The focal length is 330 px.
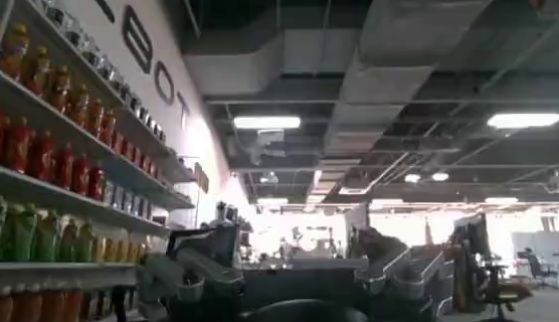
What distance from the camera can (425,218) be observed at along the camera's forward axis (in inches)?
76.86

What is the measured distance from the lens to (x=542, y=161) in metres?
1.866

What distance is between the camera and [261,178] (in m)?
2.068

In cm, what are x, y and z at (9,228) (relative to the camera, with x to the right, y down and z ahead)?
(-34.8, 8.7, 41.9)

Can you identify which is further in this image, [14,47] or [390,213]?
[390,213]

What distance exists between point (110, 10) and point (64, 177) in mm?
447

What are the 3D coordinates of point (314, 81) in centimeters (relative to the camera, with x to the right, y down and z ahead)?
(15.4, -35.6, 148.8)

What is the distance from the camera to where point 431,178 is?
6.611 feet

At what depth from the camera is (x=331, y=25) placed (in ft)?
3.692

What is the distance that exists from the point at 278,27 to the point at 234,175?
3.676 ft

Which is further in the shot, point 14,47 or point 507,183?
point 507,183

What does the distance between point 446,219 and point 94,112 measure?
1945 mm

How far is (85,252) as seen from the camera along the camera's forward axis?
0.538m

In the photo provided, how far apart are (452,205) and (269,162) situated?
1119 millimetres

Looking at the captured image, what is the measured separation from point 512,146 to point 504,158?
3.66 inches

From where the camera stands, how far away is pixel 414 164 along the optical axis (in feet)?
6.656

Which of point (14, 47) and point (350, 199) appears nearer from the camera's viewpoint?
point (14, 47)

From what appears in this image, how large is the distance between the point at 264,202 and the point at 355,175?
0.588 m

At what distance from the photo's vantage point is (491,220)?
2027 millimetres

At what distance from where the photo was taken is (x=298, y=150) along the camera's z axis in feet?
6.839

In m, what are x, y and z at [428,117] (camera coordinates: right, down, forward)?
(0.719, -0.211, 1.611)
